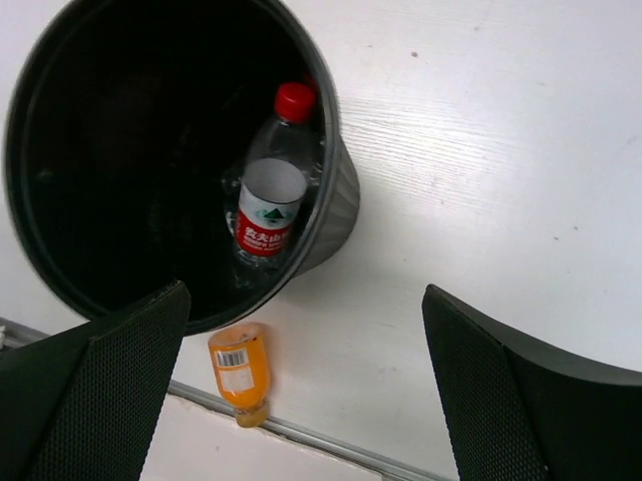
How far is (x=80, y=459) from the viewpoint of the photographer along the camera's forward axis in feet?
0.281

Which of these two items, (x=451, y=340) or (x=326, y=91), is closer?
(x=451, y=340)

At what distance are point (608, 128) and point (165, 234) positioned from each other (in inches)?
18.83

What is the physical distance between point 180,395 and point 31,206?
356 mm

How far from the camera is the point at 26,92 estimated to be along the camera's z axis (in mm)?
271

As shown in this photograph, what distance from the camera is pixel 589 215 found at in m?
0.419

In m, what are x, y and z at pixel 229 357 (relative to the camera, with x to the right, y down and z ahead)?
(-0.104, 0.126, 0.445)

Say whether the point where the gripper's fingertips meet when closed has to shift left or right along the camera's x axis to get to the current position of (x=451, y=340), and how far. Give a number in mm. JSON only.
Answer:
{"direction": "right", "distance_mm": 45}

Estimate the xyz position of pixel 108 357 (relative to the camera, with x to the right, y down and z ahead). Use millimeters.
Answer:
(-52, 27, 96)

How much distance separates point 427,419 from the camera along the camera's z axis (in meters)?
0.460

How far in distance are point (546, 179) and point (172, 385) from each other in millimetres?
543

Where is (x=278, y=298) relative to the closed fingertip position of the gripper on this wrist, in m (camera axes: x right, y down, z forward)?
(-0.049, 0.050, 0.357)

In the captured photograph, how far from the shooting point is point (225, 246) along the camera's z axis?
1.551ft

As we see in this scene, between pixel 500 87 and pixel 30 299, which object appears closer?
pixel 500 87

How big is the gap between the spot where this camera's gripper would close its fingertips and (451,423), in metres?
0.067

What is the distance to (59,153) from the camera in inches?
11.73

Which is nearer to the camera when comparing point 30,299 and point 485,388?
point 485,388

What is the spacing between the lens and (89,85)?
30.0cm

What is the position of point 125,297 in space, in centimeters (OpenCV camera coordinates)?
(-14.7, 3.8, 29.3)

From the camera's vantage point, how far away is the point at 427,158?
1.513 ft

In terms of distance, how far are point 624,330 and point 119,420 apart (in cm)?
48.7

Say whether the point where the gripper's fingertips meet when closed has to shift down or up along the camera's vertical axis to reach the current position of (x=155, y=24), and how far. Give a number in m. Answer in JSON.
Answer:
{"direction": "up", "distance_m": 0.180}

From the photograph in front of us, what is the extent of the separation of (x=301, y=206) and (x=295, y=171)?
0.148 feet

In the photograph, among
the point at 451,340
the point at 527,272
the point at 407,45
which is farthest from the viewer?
the point at 407,45

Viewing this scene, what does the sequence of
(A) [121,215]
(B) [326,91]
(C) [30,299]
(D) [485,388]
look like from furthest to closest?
(C) [30,299], (A) [121,215], (B) [326,91], (D) [485,388]

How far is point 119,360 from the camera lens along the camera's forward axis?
0.101 m

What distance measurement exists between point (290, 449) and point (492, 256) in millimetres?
343
